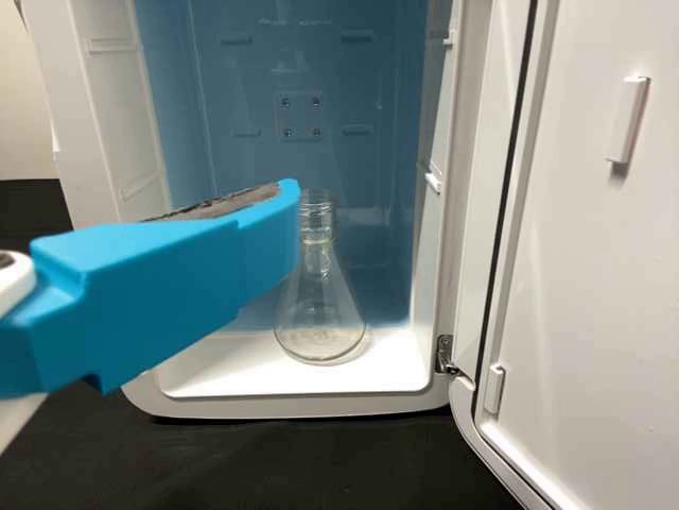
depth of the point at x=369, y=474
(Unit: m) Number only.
0.333
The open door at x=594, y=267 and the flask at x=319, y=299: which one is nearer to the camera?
open door
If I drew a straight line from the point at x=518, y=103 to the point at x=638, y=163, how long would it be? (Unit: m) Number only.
0.071
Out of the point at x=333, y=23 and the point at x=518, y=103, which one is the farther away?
point at x=333, y=23
